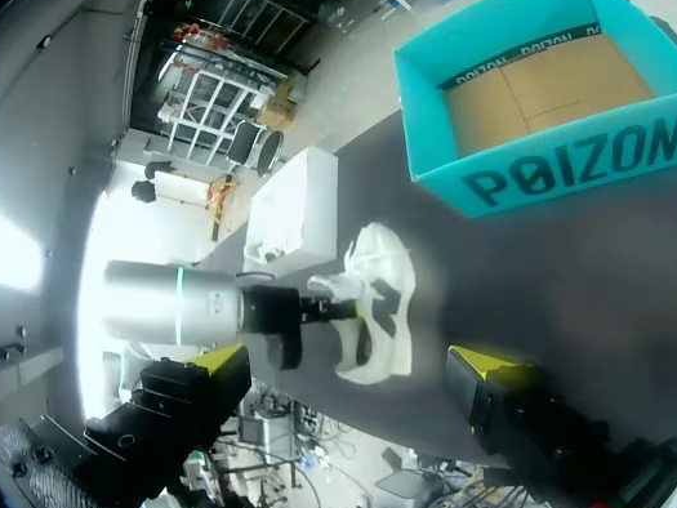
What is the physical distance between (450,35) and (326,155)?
450 mm

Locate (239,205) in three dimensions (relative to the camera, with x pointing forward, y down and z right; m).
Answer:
(4.083, -0.760, -1.577)

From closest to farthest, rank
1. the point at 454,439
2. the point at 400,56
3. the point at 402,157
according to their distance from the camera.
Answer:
the point at 454,439 → the point at 400,56 → the point at 402,157

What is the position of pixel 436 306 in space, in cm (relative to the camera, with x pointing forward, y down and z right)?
(41.8, 8.5, 15.8)

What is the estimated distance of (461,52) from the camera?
13.63 inches

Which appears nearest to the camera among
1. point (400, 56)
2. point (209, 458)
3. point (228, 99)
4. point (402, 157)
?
point (400, 56)

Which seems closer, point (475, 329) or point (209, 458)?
point (475, 329)

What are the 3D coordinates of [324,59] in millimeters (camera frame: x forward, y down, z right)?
(2865, -2492, -215)

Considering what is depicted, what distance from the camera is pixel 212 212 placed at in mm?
4720

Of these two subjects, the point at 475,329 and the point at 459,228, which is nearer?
the point at 475,329

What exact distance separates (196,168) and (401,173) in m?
5.169

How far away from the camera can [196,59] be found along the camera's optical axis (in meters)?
2.202

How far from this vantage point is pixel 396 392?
1.458ft

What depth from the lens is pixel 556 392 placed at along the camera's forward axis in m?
0.235

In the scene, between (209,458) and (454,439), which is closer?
(454,439)

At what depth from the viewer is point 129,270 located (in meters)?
0.252

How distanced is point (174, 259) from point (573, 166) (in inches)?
199.01

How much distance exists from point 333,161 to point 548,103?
0.546 metres

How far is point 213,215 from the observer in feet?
15.502

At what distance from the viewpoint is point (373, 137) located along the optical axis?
619 millimetres

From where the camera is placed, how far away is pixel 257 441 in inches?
68.23

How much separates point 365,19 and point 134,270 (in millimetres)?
3493

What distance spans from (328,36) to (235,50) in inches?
52.94
